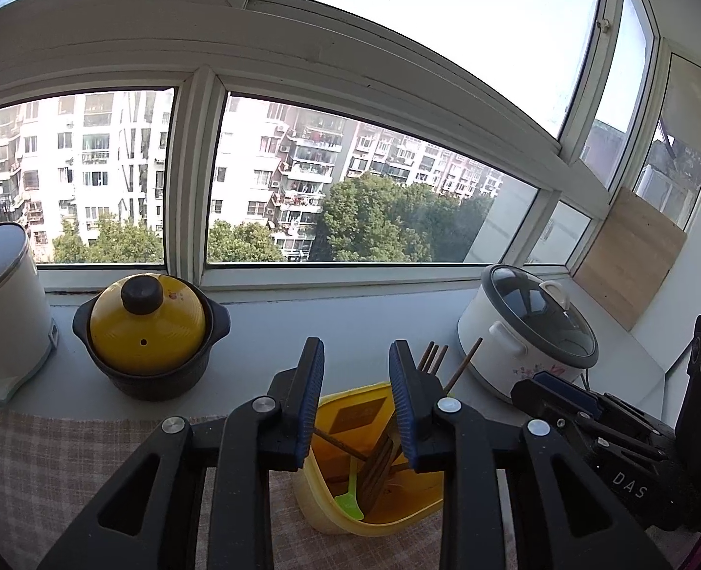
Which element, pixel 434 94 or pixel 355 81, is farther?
pixel 434 94

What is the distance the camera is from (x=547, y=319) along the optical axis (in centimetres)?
41.3

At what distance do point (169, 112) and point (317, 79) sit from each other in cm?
20.0

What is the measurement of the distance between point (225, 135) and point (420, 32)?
0.351 metres

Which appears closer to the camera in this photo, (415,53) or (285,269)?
(415,53)

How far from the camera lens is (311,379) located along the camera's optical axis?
0.099 meters

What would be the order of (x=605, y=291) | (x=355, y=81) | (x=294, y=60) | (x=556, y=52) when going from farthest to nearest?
(x=605, y=291), (x=556, y=52), (x=355, y=81), (x=294, y=60)

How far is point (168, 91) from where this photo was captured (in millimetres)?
271

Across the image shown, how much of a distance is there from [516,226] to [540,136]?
11.90 inches

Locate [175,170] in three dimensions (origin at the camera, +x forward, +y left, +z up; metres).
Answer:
(0.318, 0.225, 0.143)

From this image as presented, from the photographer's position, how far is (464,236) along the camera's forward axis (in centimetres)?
72.9

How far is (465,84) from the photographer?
421mm

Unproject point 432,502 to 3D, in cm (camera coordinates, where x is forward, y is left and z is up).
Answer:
(20.0, -6.8, -18.5)

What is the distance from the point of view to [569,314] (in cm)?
45.5

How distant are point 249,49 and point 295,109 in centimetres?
13.3

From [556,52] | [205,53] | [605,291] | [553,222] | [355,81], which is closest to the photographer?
[205,53]

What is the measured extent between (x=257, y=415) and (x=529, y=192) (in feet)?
2.974

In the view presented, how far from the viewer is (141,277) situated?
0.269m

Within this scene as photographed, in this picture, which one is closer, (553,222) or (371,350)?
(371,350)

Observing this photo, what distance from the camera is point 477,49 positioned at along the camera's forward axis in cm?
40.1

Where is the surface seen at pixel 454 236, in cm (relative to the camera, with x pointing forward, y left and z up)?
(71.0, -25.7, 11.9)

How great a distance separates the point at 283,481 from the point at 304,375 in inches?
9.97

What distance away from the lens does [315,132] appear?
0.408m
